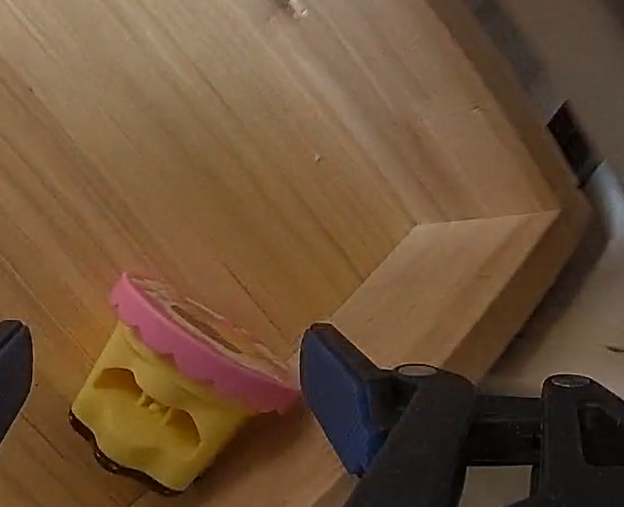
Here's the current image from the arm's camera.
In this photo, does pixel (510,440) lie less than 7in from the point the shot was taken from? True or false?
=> True.
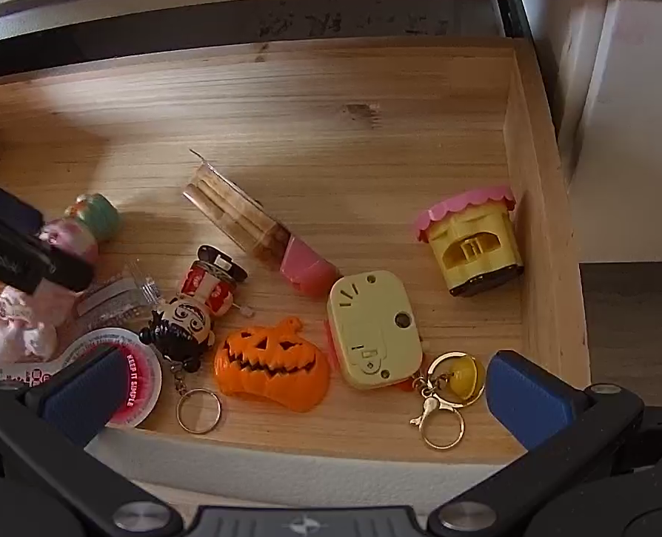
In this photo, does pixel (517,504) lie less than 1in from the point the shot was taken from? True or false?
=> False.
